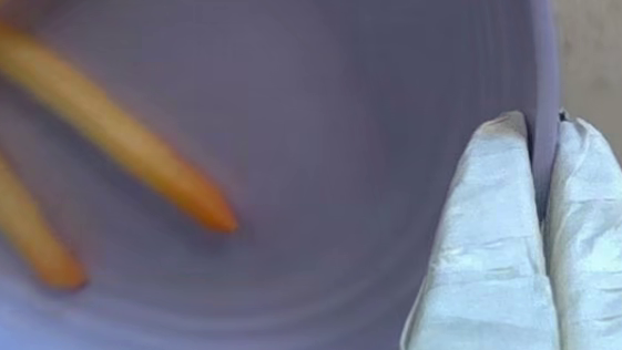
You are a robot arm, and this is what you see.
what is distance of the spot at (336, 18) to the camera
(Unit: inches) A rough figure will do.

about 6 inches

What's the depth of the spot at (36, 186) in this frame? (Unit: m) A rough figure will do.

about 0.21 metres

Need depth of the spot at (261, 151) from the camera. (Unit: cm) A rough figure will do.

about 19 centimetres

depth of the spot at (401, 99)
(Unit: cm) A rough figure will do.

about 16 centimetres

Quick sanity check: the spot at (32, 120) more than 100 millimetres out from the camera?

yep

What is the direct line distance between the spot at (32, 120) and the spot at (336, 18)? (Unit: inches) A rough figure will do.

about 3 inches

